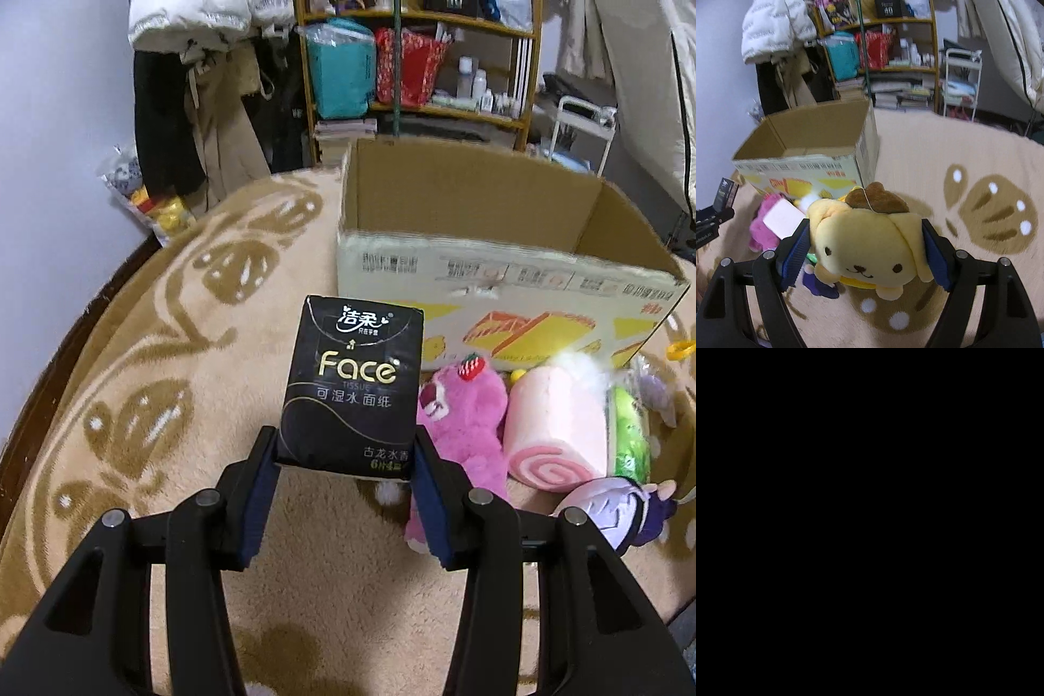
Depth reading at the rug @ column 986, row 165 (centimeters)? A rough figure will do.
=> Approx. 28 cm.
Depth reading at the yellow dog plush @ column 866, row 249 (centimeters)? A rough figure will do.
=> Approx. 9 cm.
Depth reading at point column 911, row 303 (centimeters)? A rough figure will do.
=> Approx. 16 cm.
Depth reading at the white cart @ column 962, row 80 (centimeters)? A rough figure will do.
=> Approx. 77 cm.
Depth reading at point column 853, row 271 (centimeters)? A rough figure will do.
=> Approx. 9 cm.
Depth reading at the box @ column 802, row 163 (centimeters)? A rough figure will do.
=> Approx. 19 cm.
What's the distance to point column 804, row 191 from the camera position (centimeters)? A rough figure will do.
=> Approx. 25 cm.
